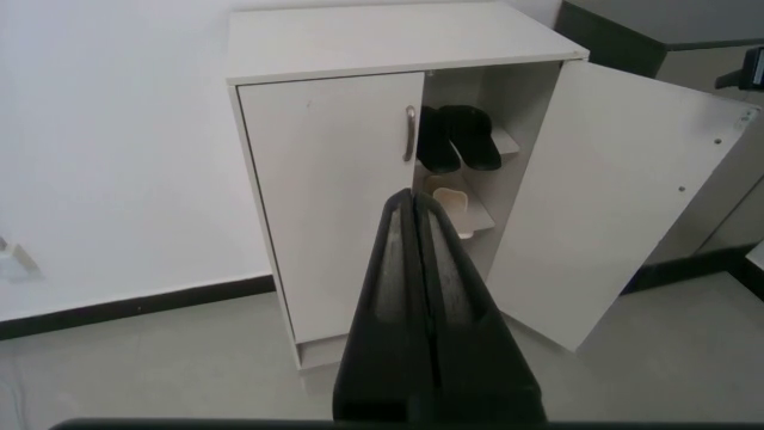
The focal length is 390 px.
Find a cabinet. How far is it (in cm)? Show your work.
Position in the image: (394, 43)
Edges: (253, 191), (720, 159)
Size in the image = sqrt((720 - 253)^2 + (191 - 159)^2) = 468 px
Real size: about 71.0 cm
Depth = focal length * real size / size in the image = 390 * 71.0 / 468 = 59.2 cm
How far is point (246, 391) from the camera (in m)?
1.038
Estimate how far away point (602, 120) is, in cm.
64.7
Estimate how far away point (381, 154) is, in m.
0.630
